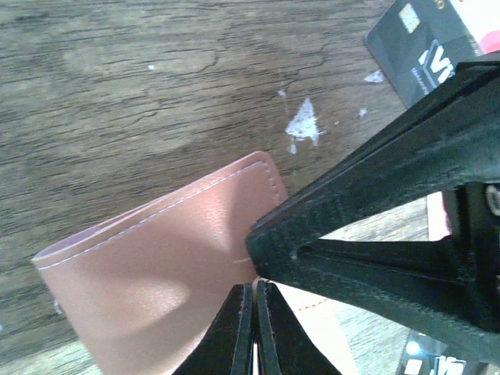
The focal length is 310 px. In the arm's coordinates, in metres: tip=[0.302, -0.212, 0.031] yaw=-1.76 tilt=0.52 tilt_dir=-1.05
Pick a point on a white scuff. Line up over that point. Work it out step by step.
White scuff: at (302, 128)
Spot straight below the gripper: (229, 274)
Gap right in the picture ≈ 0.032 m
Gap up in the picture ≈ 0.056 m
Picture right, in the arm's axes = (cos(yaw), sin(yaw)) = (cos(-1.76), sin(-1.76)) = (-0.188, -0.982)
Picture up, in the arm's axes = (-sin(yaw), cos(yaw)) = (0.982, -0.188)
Move = gap right × picture right + gap up × picture up = 0.032 × (-0.188, -0.982) + 0.056 × (0.982, -0.188) = (0.049, -0.042) m
New position = tip + move = (0.302, -0.212) + (0.049, -0.042) = (0.351, -0.254) m
Length of the move = √(0.049² + (-0.042)²) = 0.065 m
Lined up before moving (within 0.02 m)? 0.065 ≥ 0.02, so no
